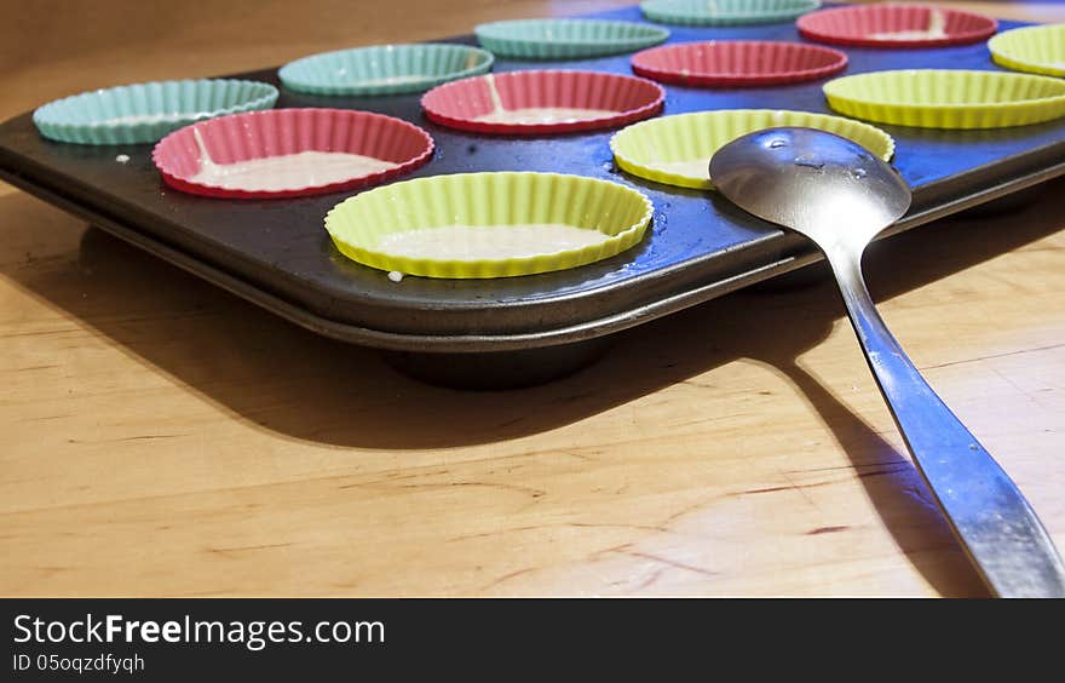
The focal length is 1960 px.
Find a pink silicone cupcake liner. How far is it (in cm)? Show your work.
Pixel: (292, 141)
Opposite edges: (151, 155), (432, 141)
Size in the image = √((432 − 151)² + (155 − 141)²) = 281 px
True size ≈ 7.1 cm
Depth = focal length × true size / size in the image = 1960 × 7.1 / 281 = 49.5 cm
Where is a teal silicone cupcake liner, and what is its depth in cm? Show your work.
Pixel: (148, 110)
Opposite edges: (36, 125), (276, 91)
Size in the image = √((276 − 36)² + (125 − 91)²) = 242 px
True size ≈ 6.6 cm
Depth = focal length × true size / size in the image = 1960 × 6.6 / 242 = 53.5 cm
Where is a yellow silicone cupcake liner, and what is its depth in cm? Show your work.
Pixel: (493, 213)
Opposite edges: (326, 225), (650, 213)
Size in the image = √((650 − 326)² + (225 − 213)²) = 324 px
True size ≈ 7.3 cm
Depth = focal length × true size / size in the image = 1960 × 7.3 / 324 = 44.2 cm
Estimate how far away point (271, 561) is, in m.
0.360
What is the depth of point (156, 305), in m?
0.457
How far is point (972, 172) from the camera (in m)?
0.448
